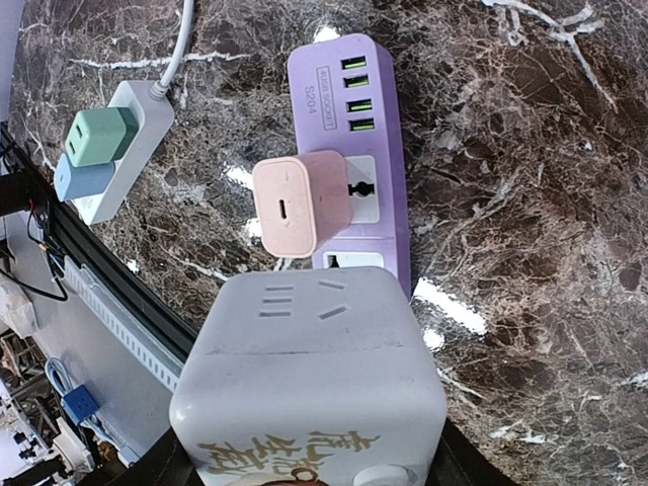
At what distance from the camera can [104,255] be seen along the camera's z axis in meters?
0.35

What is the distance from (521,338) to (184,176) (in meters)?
0.27

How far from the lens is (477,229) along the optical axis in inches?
6.97

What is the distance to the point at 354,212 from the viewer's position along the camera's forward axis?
6.81 inches

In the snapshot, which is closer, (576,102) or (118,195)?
(576,102)

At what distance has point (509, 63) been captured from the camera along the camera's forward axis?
142 millimetres

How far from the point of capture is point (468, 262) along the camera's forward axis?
18.4 centimetres

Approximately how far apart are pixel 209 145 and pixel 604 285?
0.28 meters

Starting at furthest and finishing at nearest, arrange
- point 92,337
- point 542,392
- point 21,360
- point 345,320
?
1. point 21,360
2. point 92,337
3. point 542,392
4. point 345,320

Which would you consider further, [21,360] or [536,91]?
[21,360]

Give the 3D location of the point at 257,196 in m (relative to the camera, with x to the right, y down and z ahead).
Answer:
(-0.024, -0.020, 0.145)

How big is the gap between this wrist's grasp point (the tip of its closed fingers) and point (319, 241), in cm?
7.2

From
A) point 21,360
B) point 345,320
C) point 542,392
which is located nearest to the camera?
point 345,320

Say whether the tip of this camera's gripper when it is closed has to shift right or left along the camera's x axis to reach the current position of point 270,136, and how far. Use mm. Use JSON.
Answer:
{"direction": "left", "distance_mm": 29}

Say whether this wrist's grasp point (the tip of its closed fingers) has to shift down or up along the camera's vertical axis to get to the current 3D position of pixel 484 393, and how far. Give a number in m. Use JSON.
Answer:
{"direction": "down", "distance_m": 0.049}

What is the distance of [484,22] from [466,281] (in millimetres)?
145

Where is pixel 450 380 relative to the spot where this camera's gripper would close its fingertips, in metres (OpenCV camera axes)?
(0.091, 0.040, 0.116)

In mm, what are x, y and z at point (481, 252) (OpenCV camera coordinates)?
(93, 5, 179)

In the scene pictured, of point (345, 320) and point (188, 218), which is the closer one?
point (345, 320)

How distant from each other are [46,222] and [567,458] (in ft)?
2.16

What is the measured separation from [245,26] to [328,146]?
0.378 feet

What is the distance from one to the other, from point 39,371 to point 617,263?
365.9 centimetres

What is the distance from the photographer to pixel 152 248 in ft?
1.00

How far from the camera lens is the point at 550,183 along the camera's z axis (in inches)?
5.96

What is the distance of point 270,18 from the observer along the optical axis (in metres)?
0.19

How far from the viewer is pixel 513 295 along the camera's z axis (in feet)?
0.58

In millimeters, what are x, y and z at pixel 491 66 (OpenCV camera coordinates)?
(91, -92, 147)
